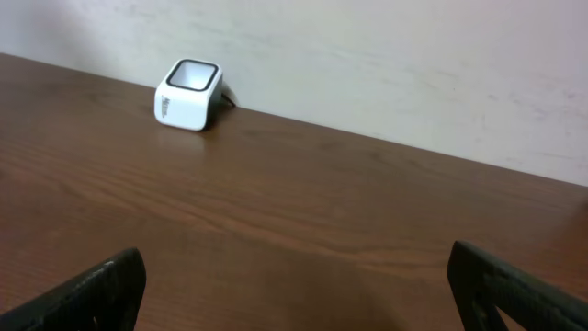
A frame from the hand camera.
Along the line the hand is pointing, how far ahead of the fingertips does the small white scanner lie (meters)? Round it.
0.41

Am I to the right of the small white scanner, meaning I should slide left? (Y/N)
Y

